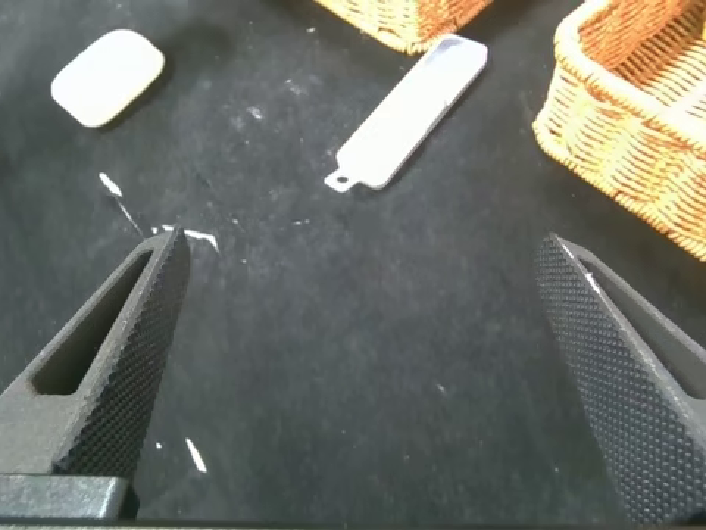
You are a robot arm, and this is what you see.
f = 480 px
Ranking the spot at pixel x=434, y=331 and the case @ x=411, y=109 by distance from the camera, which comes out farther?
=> the case @ x=411, y=109
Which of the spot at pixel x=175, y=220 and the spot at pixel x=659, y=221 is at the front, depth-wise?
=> the spot at pixel x=659, y=221
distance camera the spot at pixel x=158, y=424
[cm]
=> approximately 26.1 centimetres
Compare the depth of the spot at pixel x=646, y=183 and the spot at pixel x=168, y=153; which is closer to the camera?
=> the spot at pixel x=646, y=183
